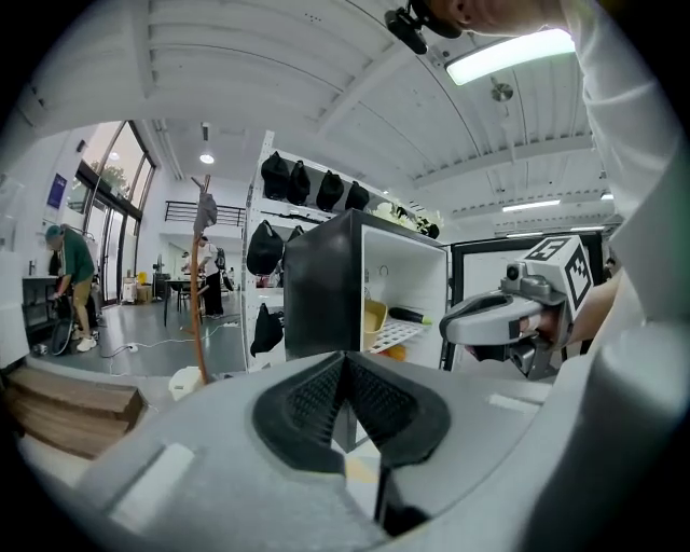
### Range to the point at x=286, y=160? [cm] Round it.
82

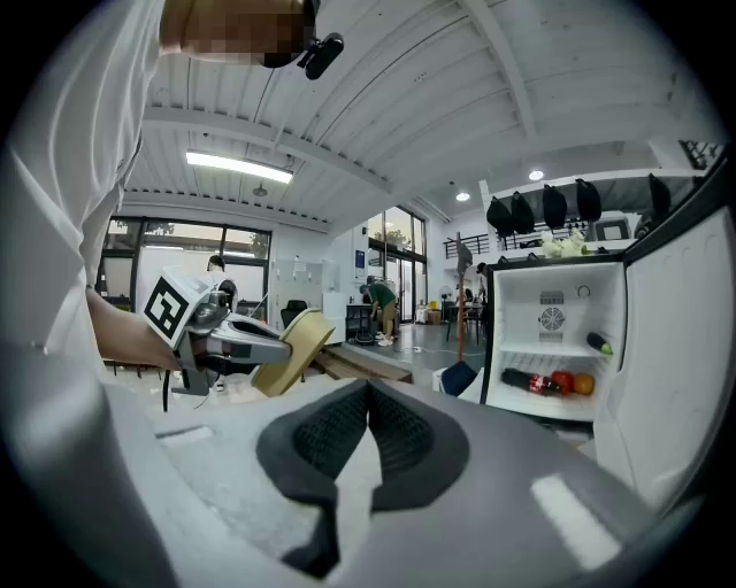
### Range to the point at x=373, y=180? [cm] Round it.
218

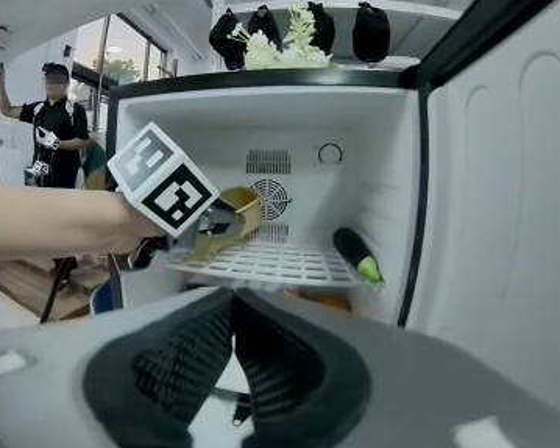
### Range to the point at x=326, y=16? [cm] Round it.
69

